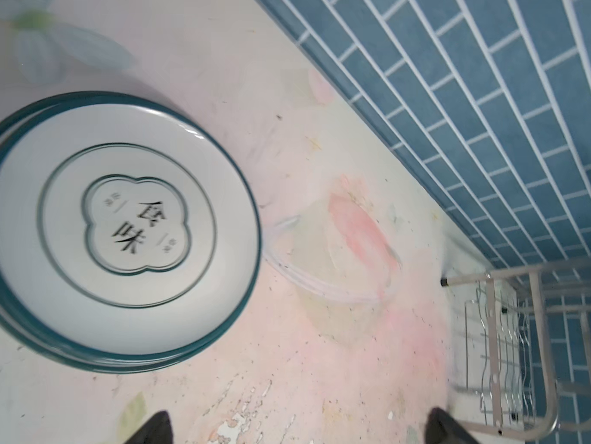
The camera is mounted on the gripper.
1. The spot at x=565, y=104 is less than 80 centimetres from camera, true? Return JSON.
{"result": true}
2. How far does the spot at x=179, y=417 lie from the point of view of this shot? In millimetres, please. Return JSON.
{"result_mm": 227}
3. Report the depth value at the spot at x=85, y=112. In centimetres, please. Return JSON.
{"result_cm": 21.0}
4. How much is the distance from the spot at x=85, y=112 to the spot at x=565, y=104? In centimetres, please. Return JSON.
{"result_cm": 58.0}
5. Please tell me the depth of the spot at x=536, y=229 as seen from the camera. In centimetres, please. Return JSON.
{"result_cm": 63.8}
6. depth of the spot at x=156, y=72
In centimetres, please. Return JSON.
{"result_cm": 29.2}
